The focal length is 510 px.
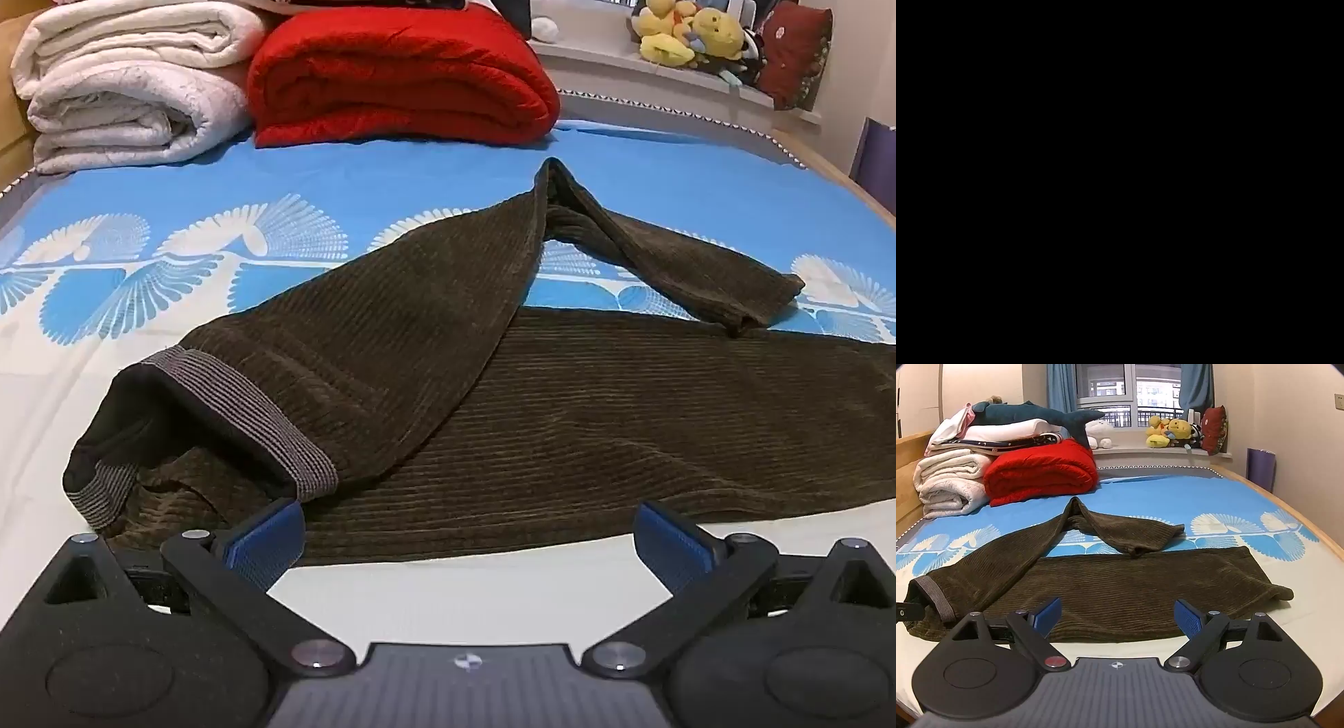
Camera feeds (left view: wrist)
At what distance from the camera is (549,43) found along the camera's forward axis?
119.3cm

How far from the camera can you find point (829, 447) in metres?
0.39

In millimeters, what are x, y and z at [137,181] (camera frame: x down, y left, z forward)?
(-336, 573, 769)

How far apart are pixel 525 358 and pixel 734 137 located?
1183 millimetres

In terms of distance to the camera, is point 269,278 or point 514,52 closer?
point 269,278

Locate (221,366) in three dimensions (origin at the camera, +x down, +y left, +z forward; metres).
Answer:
(0.001, 0.156, 0.327)

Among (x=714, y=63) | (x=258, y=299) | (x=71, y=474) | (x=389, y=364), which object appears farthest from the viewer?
(x=714, y=63)

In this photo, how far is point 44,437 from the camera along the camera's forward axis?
1.176 feet

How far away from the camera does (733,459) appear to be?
0.38 m

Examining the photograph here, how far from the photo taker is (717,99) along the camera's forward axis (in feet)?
3.96

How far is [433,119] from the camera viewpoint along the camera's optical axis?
857mm

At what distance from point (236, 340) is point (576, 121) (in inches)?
36.75

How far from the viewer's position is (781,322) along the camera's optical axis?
0.54 m

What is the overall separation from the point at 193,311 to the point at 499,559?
0.40 metres

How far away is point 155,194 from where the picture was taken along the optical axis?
0.72 m

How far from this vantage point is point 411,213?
2.203 feet

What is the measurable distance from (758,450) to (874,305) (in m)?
0.47

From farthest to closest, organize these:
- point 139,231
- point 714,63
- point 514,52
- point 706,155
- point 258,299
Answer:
point 714,63 → point 706,155 → point 514,52 → point 139,231 → point 258,299

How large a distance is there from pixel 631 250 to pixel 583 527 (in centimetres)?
37.7

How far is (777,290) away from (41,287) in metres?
0.97

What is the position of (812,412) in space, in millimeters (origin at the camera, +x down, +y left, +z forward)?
(46, -373, 424)

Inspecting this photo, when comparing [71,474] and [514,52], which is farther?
[514,52]

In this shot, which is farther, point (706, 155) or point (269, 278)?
point (706, 155)
